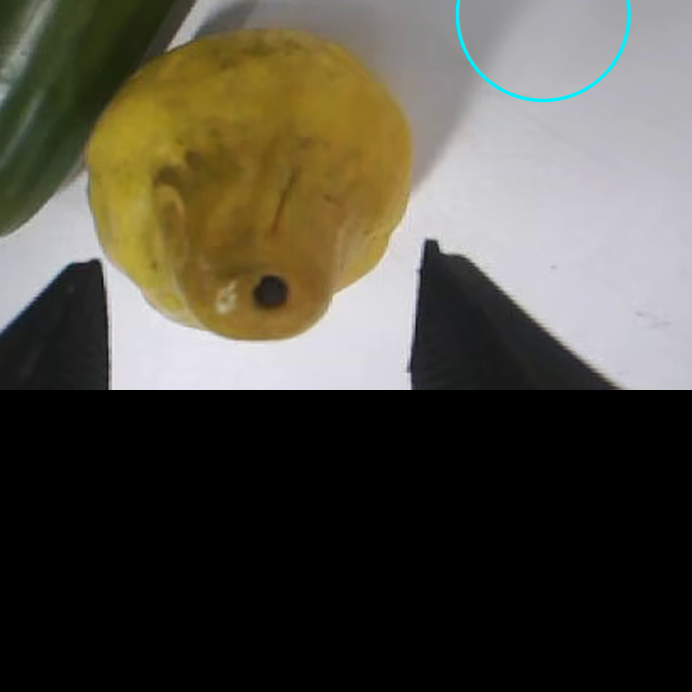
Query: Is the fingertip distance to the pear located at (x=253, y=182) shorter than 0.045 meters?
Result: yes
